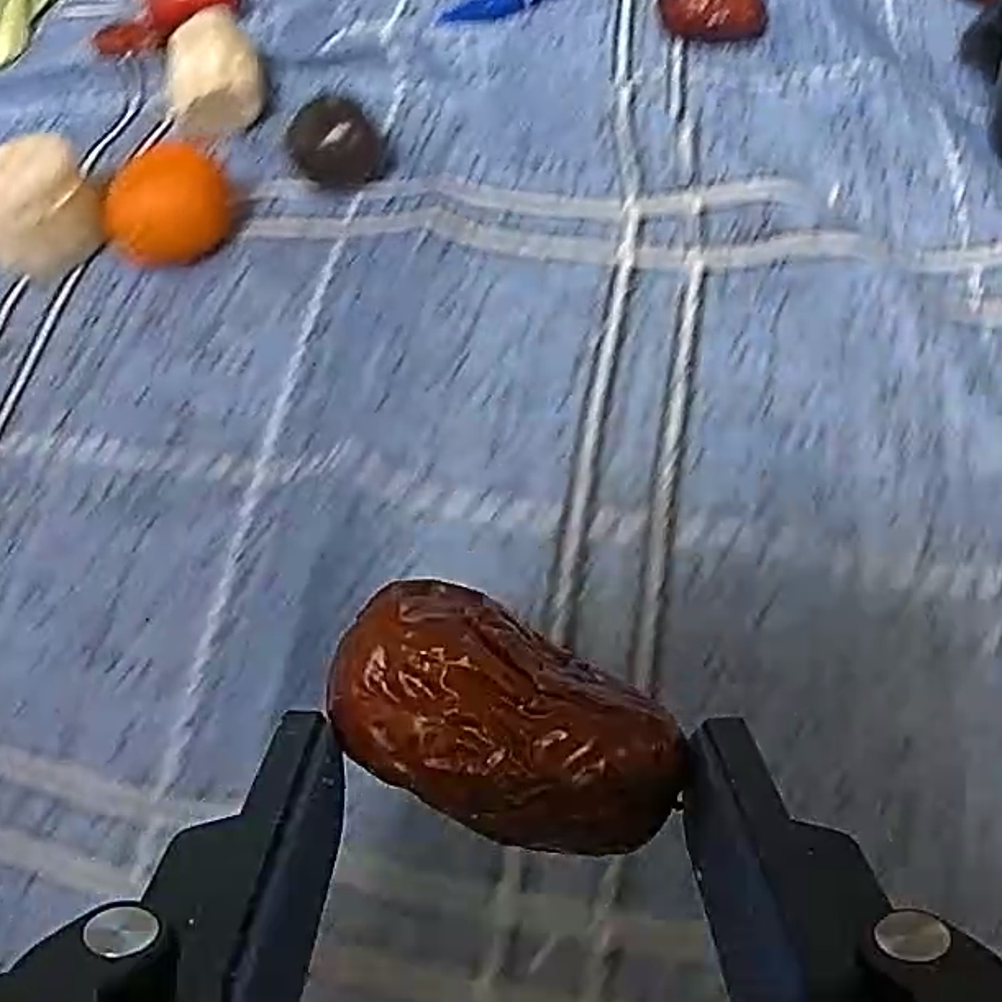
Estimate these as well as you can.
- the wrinkled red date at (451,704) measured width (inches): 0.9
- object length the wrinkled red date at (451,704) (inches): 1.7
- more distant: the wrinkled red date at (451,704) or the small orange at (169,207): small orange
